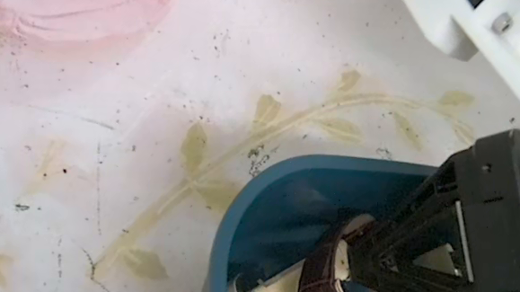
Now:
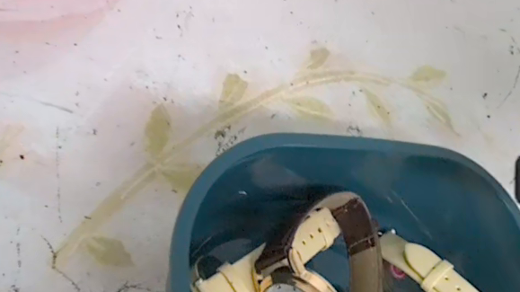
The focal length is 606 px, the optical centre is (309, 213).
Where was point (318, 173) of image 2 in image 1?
[348, 196]
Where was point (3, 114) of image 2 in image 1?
[48, 129]
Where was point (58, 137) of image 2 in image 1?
[100, 153]
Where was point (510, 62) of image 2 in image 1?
out of view
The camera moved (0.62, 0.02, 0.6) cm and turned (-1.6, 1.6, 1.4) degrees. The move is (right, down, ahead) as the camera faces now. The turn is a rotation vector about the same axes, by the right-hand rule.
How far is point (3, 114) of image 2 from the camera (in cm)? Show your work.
Same point in image 1: (48, 129)
Lens distortion: small, but non-square pixels can throw off triangulation
Depth ≈ 25.5 cm
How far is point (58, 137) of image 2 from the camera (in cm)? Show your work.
Same point in image 1: (100, 153)
Lens distortion: small, but non-square pixels can throw off triangulation
Depth ≈ 26.2 cm
